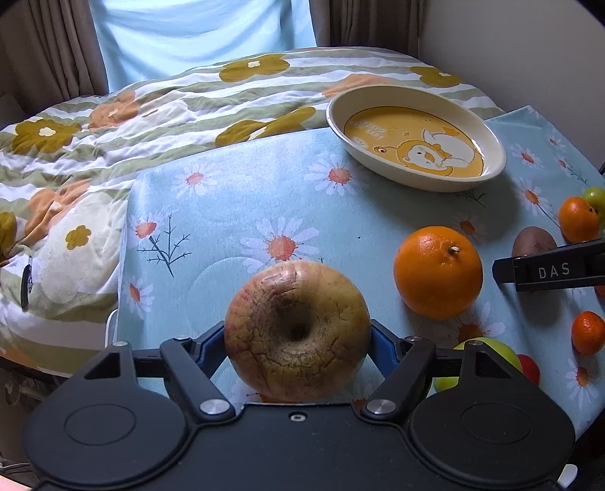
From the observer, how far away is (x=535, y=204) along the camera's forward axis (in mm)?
227

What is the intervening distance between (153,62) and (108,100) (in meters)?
0.378

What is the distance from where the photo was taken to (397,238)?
0.694ft

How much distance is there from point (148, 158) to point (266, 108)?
13.51 inches

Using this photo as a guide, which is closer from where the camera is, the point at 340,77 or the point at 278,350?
the point at 278,350

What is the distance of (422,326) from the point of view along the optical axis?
0.172 metres

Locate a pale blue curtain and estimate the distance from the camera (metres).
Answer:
[200, 38], 1.025 metres

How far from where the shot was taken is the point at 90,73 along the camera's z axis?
0.882 meters

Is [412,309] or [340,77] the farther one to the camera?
[340,77]

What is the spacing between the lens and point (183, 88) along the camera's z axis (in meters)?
0.801

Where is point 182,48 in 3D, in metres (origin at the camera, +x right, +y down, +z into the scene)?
(-0.586, -1.088, 1.042)

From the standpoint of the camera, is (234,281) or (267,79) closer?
(234,281)

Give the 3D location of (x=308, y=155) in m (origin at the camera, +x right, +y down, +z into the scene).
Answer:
(0.011, -0.109, 0.273)

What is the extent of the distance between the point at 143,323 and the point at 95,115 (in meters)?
1.150

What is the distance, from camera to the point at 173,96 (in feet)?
2.569

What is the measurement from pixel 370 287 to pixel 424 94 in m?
0.282

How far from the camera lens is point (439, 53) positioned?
3.173ft

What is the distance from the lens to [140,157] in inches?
25.16

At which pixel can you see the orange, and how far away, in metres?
(439, 272), 0.144 metres
